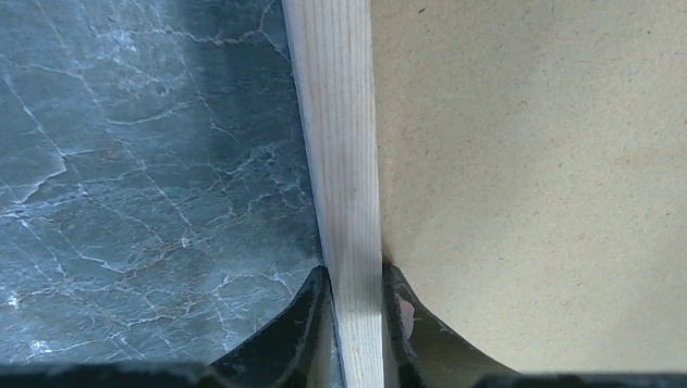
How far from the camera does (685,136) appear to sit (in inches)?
5.54

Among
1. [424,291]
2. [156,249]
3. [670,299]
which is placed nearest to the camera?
[156,249]

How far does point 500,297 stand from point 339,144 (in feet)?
0.31

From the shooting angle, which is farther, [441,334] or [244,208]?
[244,208]

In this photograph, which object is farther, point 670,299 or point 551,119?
point 670,299

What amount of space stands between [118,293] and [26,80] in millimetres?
69

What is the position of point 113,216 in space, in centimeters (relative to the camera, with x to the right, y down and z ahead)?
(-6.2, 0.6, 12.9)

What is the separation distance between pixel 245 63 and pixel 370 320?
0.09 m

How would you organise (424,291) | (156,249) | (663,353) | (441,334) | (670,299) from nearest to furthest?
(441,334) → (156,249) → (424,291) → (670,299) → (663,353)

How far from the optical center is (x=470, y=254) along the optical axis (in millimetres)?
156

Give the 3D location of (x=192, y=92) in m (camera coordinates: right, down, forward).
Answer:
(-0.035, -0.023, 0.112)

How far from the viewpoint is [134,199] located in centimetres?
12.7

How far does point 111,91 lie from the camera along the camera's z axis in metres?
0.11

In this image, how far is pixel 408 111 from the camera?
120 millimetres

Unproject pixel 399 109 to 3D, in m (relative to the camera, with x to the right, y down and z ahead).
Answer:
(0.014, -0.021, 0.120)

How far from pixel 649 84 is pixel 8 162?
16.6cm

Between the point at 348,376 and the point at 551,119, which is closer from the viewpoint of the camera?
the point at 551,119

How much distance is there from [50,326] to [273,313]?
0.07m

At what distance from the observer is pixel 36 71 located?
103mm

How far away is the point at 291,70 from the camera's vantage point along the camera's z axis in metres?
0.11

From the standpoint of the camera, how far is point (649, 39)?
0.391ft

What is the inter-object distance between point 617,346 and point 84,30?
0.780ft

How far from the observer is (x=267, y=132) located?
12.2cm
